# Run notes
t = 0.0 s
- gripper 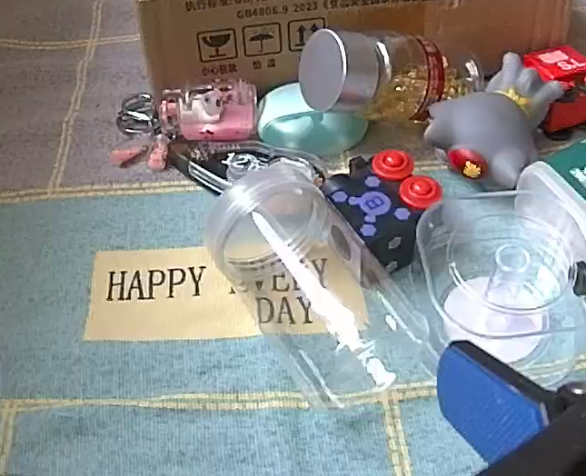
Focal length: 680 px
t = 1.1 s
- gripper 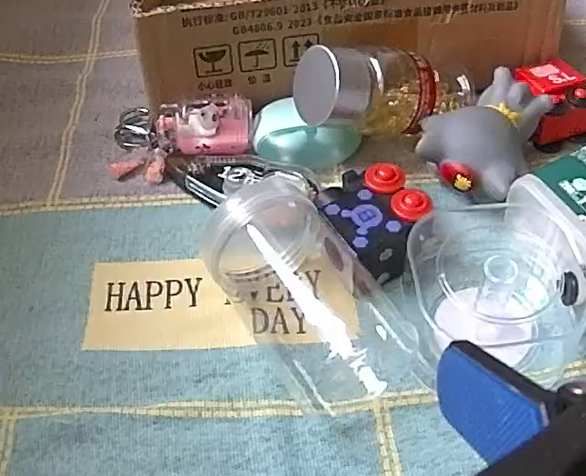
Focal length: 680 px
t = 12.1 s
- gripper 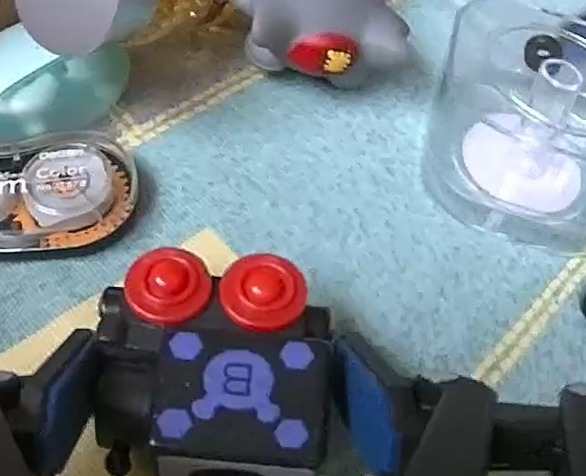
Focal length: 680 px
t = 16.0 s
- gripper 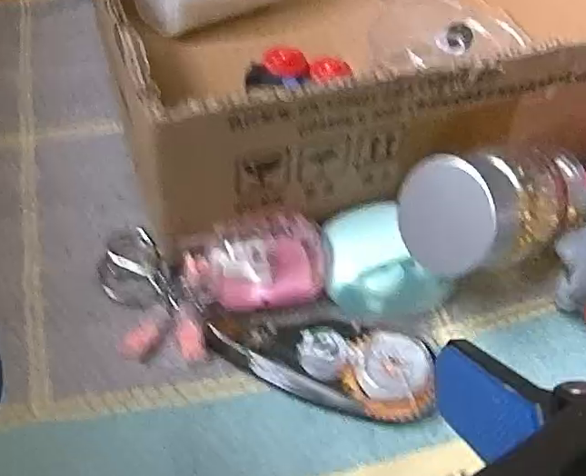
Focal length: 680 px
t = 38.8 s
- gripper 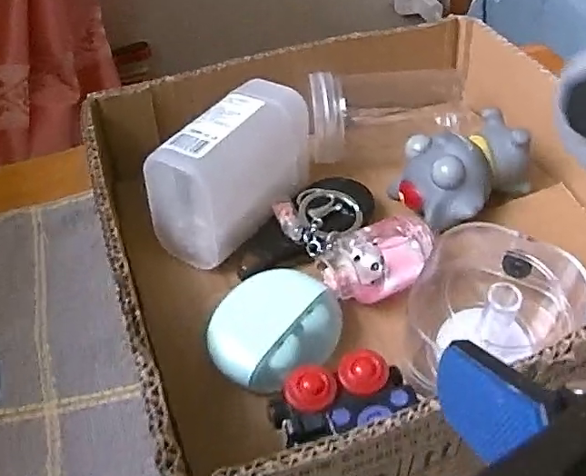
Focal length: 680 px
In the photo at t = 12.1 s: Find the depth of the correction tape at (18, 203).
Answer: 178 millimeters.
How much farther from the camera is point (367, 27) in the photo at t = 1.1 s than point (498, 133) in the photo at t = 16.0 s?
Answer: 73 millimeters.
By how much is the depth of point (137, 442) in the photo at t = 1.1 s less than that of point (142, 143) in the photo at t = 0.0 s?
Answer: 111 millimeters.
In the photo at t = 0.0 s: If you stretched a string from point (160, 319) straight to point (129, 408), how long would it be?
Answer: 45 millimeters.
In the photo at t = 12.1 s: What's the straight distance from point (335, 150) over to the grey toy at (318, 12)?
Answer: 45 millimeters.
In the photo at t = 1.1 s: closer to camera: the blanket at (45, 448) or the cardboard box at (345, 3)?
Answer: The blanket.
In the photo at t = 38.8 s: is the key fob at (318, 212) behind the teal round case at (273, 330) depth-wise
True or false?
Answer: True.
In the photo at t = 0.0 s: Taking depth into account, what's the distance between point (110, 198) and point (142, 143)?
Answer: 43 millimeters.
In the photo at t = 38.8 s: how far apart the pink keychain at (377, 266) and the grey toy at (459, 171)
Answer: 70 millimeters.
